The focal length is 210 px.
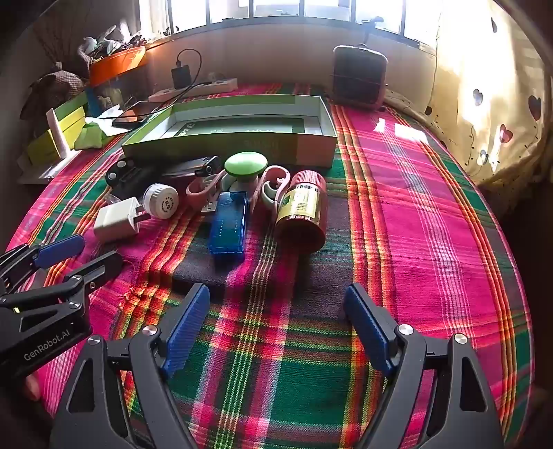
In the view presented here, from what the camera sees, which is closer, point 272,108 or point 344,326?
point 344,326

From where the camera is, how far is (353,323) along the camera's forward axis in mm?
99

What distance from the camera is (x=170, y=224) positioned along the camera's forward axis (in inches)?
6.25

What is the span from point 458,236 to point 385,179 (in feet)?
0.318

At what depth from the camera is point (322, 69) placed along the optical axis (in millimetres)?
454

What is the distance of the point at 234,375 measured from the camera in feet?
0.299

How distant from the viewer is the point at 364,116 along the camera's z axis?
325 millimetres

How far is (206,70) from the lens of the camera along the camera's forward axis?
1.640 ft

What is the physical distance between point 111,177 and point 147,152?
51mm

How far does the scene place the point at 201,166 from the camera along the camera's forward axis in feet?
0.513

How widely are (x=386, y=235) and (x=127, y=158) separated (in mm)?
282

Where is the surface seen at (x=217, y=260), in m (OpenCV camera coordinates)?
(-0.038, 0.019, 0.136)

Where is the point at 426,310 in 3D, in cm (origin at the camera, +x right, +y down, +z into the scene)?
(10.1, 5.2, 10.9)

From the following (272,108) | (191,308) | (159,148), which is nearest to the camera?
(191,308)

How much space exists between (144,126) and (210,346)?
28.2 centimetres

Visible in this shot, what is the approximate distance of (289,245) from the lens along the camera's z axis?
0.448ft

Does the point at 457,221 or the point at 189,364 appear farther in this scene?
the point at 457,221

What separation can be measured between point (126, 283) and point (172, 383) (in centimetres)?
7.8

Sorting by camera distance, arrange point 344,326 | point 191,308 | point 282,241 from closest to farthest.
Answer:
point 191,308
point 344,326
point 282,241

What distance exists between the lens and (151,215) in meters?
0.151

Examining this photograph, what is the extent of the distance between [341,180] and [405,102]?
461mm

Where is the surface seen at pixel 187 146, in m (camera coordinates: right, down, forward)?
(-0.091, -0.088, 0.194)

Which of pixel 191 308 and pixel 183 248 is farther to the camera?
pixel 183 248
